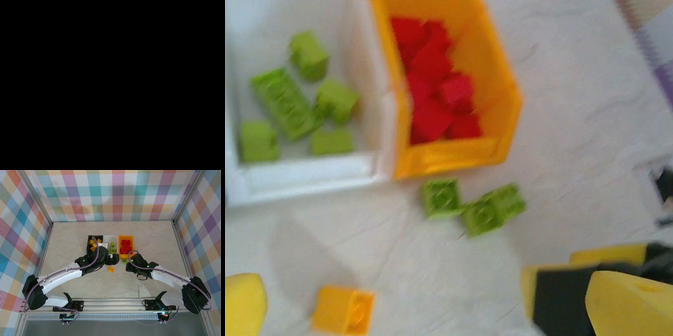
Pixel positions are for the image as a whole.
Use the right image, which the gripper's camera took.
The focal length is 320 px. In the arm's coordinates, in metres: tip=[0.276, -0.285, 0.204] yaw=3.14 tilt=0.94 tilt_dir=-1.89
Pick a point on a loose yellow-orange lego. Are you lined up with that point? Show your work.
Loose yellow-orange lego: at (343, 310)
Going straight down, the gripper lands at: (338, 302)
Offset right in the picture ≈ 0.004 m
Offset up in the picture ≈ -0.005 m
Picture right, in the arm's axes = (cos(yaw), sin(yaw)) = (cos(3.14), sin(3.14)) = (-1.000, 0.002)
Picture up, in the arm's axes = (-sin(yaw), cos(yaw)) = (-0.002, -1.000)
Move = offset right × picture right + offset up × picture up = 0.004 × (-1.000, 0.002) + (-0.005) × (-0.002, -1.000) = (-0.004, 0.005) m
Target = tip + move = (0.276, -0.285) + (-0.004, 0.005) = (0.272, -0.280) m
Length of the move = √((-0.004)² + 0.005²) = 0.006 m
Lined up (within 0.02 m)? 0.006 < 0.02, so yes
